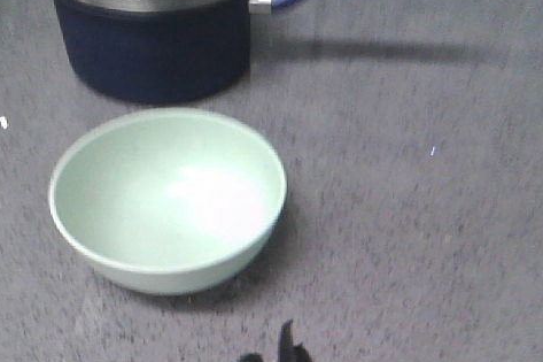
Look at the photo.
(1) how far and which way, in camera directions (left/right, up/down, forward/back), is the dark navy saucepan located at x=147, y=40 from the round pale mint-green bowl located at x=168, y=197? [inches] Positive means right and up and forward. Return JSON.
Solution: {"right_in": -0.7, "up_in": 4.5, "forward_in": 0.7}
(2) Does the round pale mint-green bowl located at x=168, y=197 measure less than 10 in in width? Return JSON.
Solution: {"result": true}
